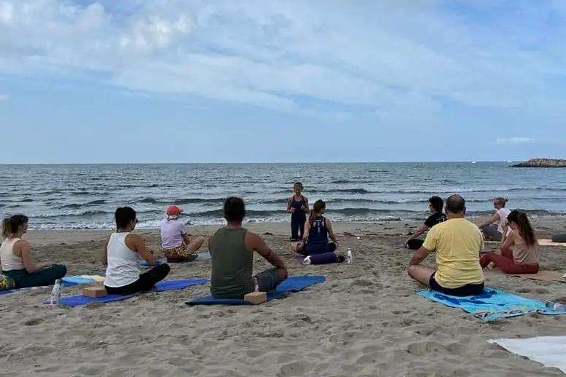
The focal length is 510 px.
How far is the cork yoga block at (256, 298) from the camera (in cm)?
600.8
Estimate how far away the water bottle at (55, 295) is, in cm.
610.5
